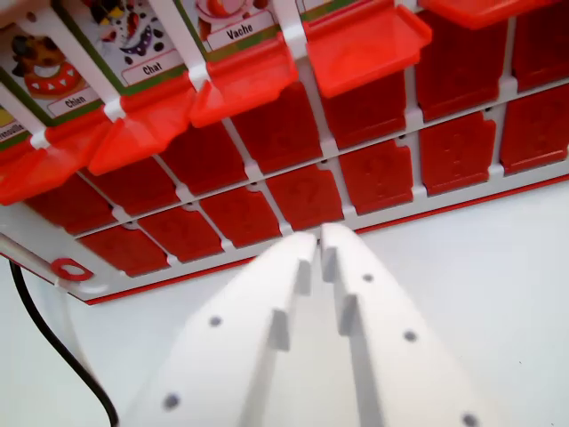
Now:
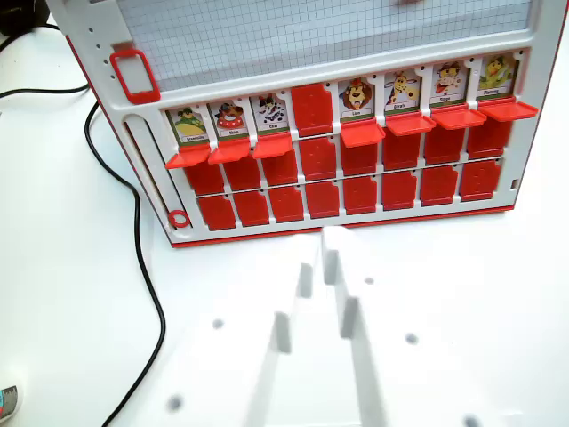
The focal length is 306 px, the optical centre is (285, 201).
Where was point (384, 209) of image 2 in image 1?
[429, 193]
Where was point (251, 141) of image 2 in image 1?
[110, 118]
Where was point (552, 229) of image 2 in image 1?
out of view
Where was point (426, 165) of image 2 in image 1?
[519, 91]
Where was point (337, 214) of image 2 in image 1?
[341, 217]
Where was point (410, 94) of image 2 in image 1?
out of view
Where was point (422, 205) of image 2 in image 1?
[507, 172]
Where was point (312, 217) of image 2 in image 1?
[296, 229]
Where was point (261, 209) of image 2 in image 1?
[201, 233]
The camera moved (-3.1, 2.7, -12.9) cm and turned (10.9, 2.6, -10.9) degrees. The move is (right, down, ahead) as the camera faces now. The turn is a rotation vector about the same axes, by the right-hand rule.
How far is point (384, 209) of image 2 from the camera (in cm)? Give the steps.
Match in image 1: (429, 193)
Lens distortion: small
Corrected for the turn = (429, 193) rotated by (-10.9, -2.6, 10.9) degrees = (409, 277)
Shift in y = 277 - 209 = 68 px
Pixels from centre = 277 - 201 = 76 px
Depth = (focal length · move down - pixels from centre · move ahead) / shift = (306 · 2.7 - 76 · (-12.9)) / 68 = (826.2 - (-980.4)) / 68 = 1806.6 / 68 = 26.6 cm
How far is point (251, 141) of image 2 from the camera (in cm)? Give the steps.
Match in image 1: (110, 118)
Lens distortion: small
Corrected for the turn = (110, 118) rotated by (-10.9, -2.6, 10.9) degrees = (112, 145)
Shift in x = 112 - 251 = -139 px
Pixels from centre = 112 - 285 = -173 px
Depth = (focal length · move right - pixels from centre · move ahead) / shift = (306 · (-3.1) - (-173) · (-12.9)) / (-139) = (-948.6 - 2231.7) / (-139) = -3180.3 / (-139) = 22.9 cm
